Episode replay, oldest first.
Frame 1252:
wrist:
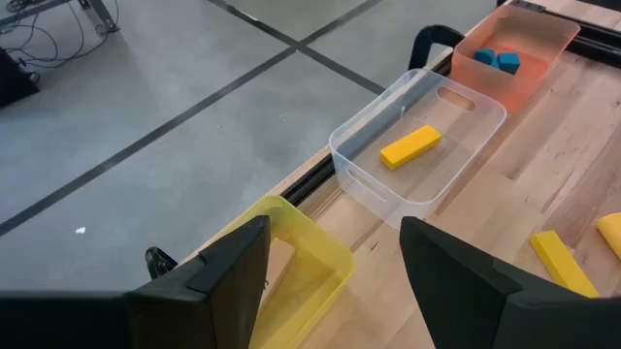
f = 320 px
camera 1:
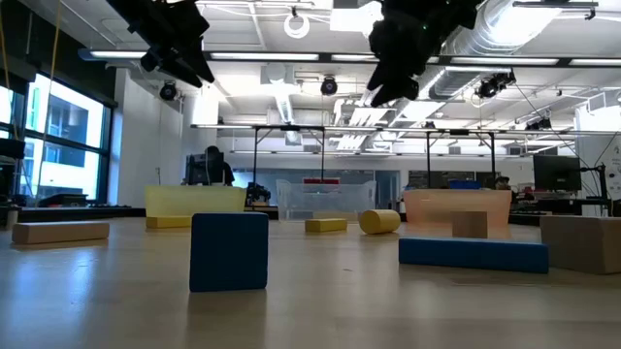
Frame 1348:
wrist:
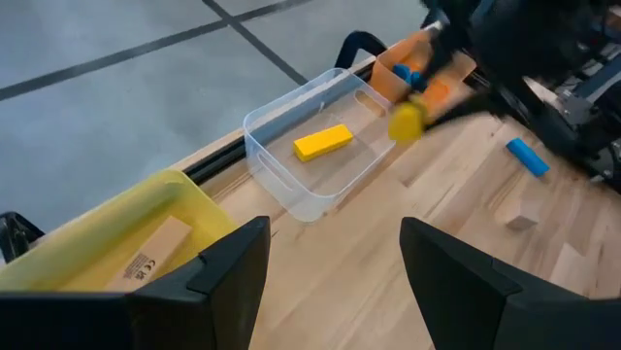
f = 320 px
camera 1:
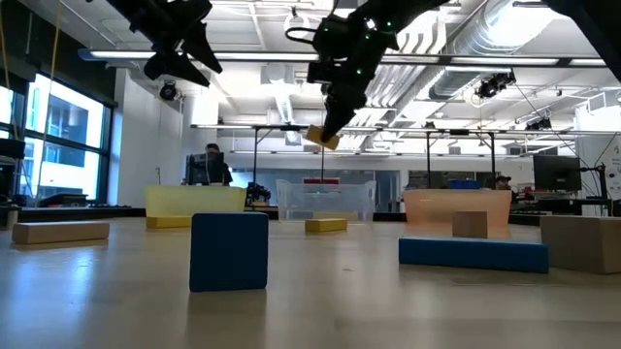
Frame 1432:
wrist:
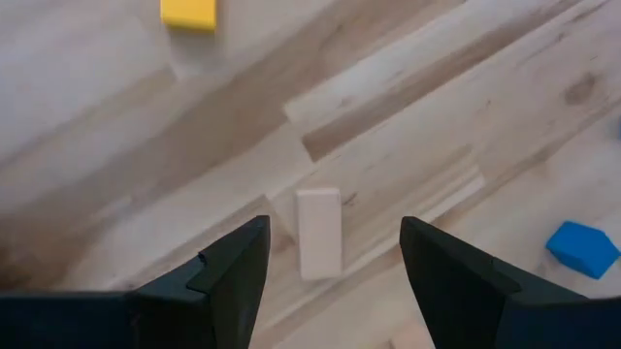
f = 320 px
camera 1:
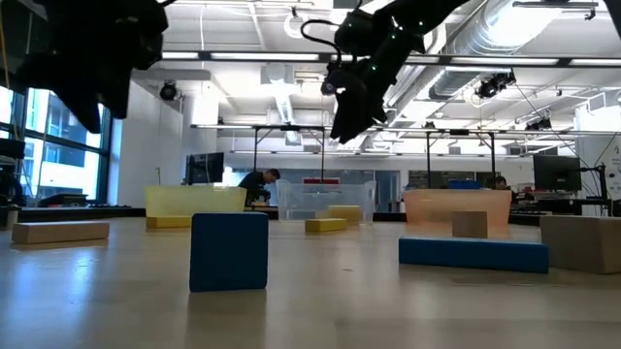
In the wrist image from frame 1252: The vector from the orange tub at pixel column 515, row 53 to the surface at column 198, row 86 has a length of 186 cm.
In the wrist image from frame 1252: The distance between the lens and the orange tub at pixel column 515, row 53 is 51 cm.
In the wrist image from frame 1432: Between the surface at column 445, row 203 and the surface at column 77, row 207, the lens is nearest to the surface at column 77, row 207.
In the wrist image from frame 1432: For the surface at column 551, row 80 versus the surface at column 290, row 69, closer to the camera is the surface at column 290, row 69.
